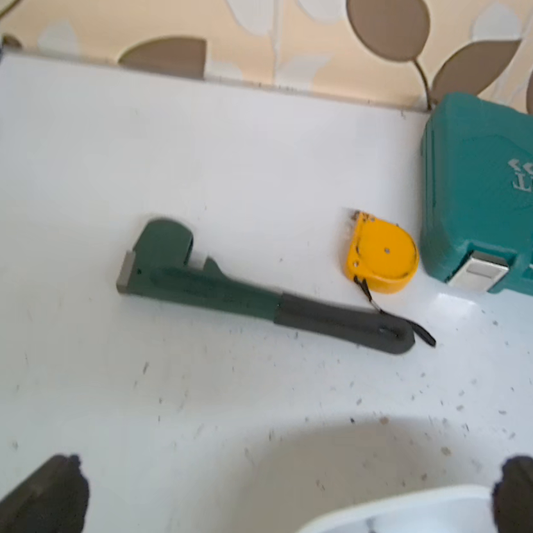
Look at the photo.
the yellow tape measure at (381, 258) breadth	5.8 cm
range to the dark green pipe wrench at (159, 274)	31.6 cm
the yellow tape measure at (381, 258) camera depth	35.0 cm
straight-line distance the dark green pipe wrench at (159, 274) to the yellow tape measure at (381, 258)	17.4 cm
